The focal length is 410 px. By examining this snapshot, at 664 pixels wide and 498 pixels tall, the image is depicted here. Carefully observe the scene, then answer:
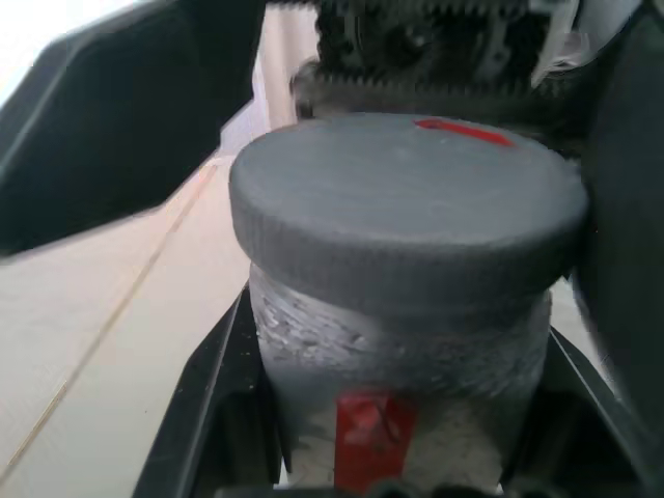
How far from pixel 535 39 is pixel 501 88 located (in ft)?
0.036

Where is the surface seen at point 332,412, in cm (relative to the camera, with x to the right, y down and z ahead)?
(0.0, 2.3, 5.9)

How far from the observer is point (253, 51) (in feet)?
0.244

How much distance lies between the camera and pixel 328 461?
0.063m

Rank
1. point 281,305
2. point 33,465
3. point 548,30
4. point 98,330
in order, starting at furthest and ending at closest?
1. point 98,330
2. point 33,465
3. point 548,30
4. point 281,305

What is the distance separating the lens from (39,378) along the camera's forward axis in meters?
0.309

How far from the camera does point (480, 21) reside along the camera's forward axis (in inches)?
3.28

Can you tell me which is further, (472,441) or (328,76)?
(328,76)

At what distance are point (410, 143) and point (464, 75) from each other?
0.035 metres

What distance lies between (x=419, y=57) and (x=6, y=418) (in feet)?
1.145

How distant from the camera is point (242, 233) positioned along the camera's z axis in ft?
0.179

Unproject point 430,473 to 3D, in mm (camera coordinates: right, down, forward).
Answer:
(15, 34, 62)

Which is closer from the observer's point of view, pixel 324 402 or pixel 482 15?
pixel 324 402

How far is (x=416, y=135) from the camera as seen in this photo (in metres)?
0.068

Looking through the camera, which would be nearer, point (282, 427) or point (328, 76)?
point (282, 427)

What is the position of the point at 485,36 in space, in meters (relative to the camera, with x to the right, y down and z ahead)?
(0.032, -0.045, 0.084)

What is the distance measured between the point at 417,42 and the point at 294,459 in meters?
0.088

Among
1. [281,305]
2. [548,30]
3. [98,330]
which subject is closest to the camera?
[281,305]

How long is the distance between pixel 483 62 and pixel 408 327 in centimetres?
6.4

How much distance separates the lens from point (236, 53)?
71 millimetres

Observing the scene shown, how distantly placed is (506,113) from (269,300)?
2.49 inches

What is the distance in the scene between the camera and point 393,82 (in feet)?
0.309

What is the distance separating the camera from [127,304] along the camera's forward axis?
379mm
